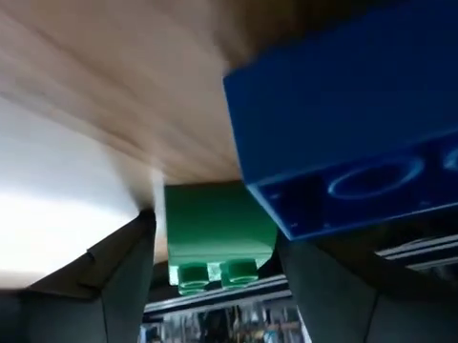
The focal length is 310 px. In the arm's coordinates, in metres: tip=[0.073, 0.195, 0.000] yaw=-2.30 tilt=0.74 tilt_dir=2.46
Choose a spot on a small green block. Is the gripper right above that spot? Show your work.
Small green block: pixel (217, 233)
Spot straight below the gripper: (214, 227)
Offset right in the image ≈ -0.002 m
Offset up in the image ≈ 0.021 m
Image right, in the arm's axes = (cos(yaw), sin(yaw)) = (cos(-2.30), sin(-2.30)) = (-0.666, -0.746)
Image up, in the arm's axes = (-sin(yaw), cos(yaw)) = (0.746, -0.666)
Move = offset right × image right + offset up × image up = -0.002 × (-0.666, -0.746) + 0.021 × (0.746, -0.666) = (0.017, -0.012) m
Goal = tip + move = (0.073, 0.195) + (0.017, -0.012) = (0.090, 0.183) m
Distance to move = √(0.017² + (-0.012)²) = 0.021 m
Lined up (within 0.02 m)? 0.021 ≥ 0.02, so no
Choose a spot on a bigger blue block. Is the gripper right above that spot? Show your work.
Bigger blue block: pixel (364, 143)
Spot straight below the gripper: (214, 227)
Offset right in the image ≈ 0.014 m
Offset up in the image ≈ 0.070 m
Image right, in the arm's axes = (cos(yaw), sin(yaw)) = (cos(-2.30), sin(-2.30)) = (-0.666, -0.746)
Image up, in the arm's axes = (-sin(yaw), cos(yaw)) = (0.746, -0.666)
Move = offset right × image right + offset up × image up = 0.014 × (-0.666, -0.746) + 0.070 × (0.746, -0.666) = (0.043, -0.057) m
Goal = tip + move = (0.073, 0.195) + (0.043, -0.057) = (0.116, 0.138) m
Distance to move = √(0.043² + (-0.057)²) = 0.071 m
Lined up (within 0.02 m)? 0.071 ≥ 0.02, so no
